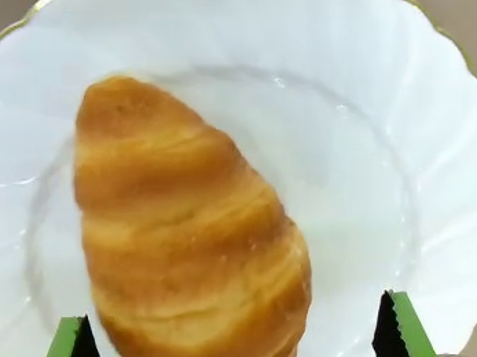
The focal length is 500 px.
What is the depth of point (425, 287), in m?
0.183
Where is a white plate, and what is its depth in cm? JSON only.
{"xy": [356, 107], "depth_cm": 15.8}
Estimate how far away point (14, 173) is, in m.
0.158
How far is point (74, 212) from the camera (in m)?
0.168
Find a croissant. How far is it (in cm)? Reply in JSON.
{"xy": [198, 261], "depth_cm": 13.3}
